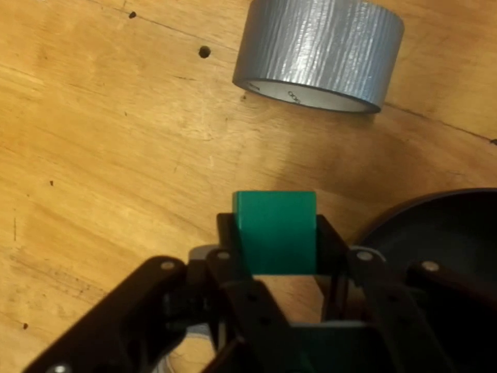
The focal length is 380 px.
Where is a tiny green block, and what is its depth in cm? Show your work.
Position in the image: (275, 214)
Edge pixels: (274, 191), (275, 274)
Size in pixels = √((275 - 274)² + (274 - 191)²) = 83 px
Real size ≈ 3.2 cm
Distance = focal length · real size / size in pixels = 380 · 3.2 / 83 = 14.7 cm
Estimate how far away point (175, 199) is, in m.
0.32
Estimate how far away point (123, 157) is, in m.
0.33
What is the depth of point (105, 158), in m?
0.33
